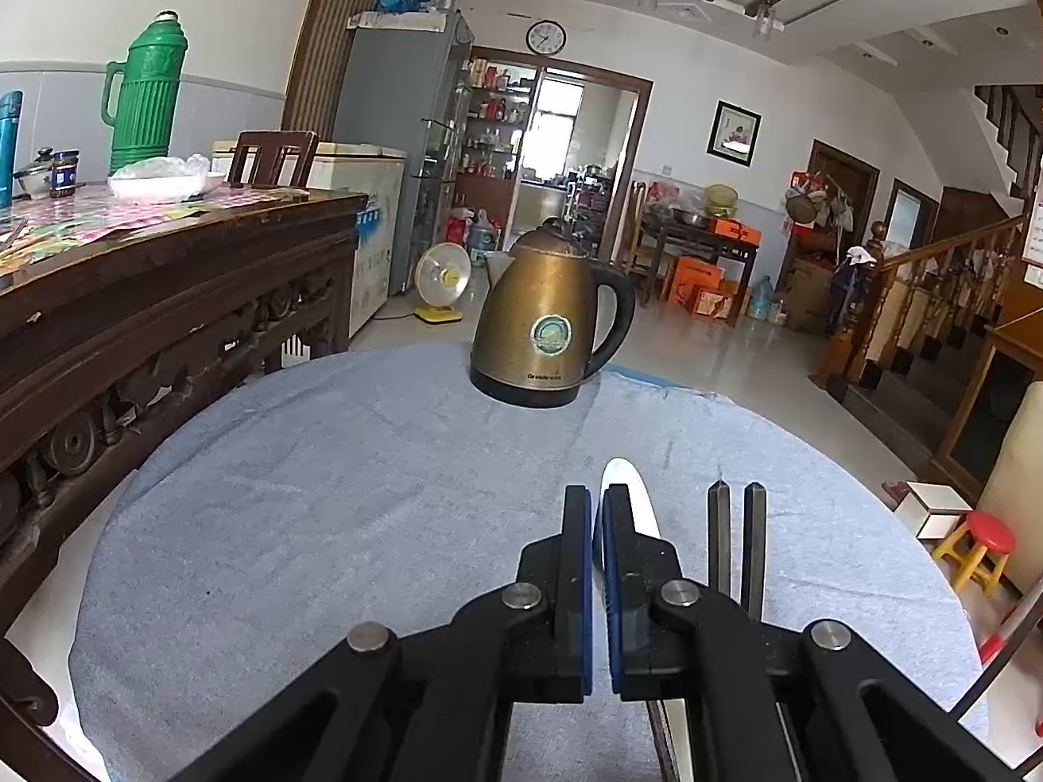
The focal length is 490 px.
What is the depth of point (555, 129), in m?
4.336
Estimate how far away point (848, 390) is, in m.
2.817
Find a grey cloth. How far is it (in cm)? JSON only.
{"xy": [339, 493], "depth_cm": 38.0}
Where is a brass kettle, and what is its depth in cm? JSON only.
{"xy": [533, 356], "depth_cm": 59.8}
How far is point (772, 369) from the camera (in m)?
3.189
